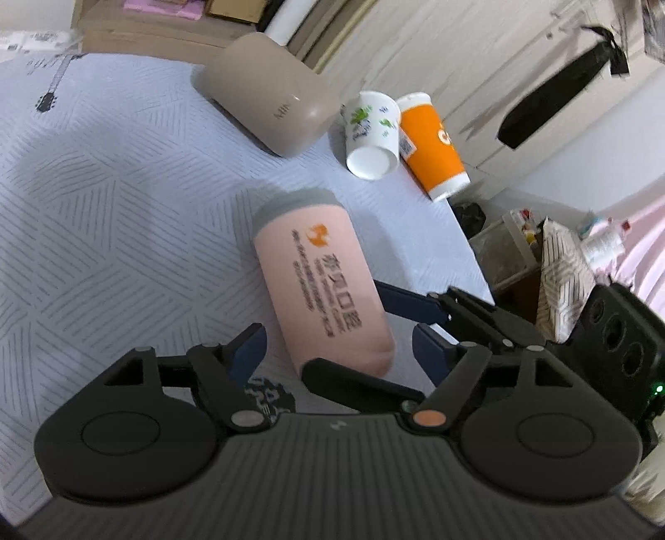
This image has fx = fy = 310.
- distance camera to pixel (154,121) (inches): 7.8
- true distance pixel (136,250) to pixel (154,121) (inches): 4.5
- pixel (344,177) to pixel (220,212) dist (inches): 5.6
- depth to pixel (344,177) (inches): 12.0
- camera depth of pixel (220,212) (inches): 8.0
- camera range to pixel (352,295) (inches): 6.1
- pixel (306,316) depth value (inches): 6.0
